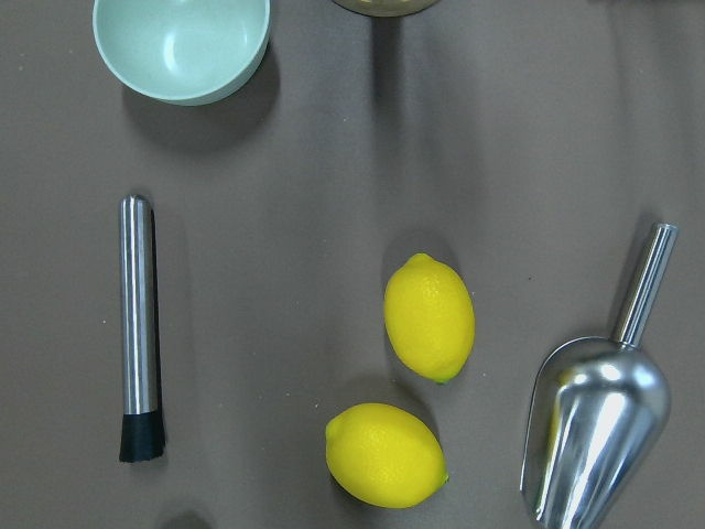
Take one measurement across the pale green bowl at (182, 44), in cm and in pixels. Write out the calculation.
Actual size ≈ 12.2 cm
Opposite edges: (99, 52), (263, 52)
Apparent size = 263 − 99 = 164 px
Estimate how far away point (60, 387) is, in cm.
41.6
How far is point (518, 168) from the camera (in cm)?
40.9
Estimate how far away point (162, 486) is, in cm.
40.4
